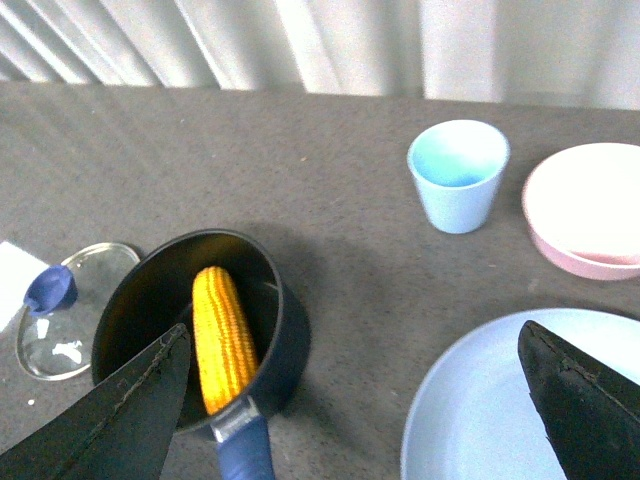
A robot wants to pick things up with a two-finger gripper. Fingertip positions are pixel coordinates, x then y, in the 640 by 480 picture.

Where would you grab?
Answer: [[404, 180], [512, 173]]

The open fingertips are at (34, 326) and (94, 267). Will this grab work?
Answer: Yes

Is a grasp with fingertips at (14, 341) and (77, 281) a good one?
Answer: No

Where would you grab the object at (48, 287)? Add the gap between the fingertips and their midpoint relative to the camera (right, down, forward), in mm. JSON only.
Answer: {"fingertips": [[41, 331], [90, 270]], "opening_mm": 80, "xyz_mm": [-288, 63, 449]}

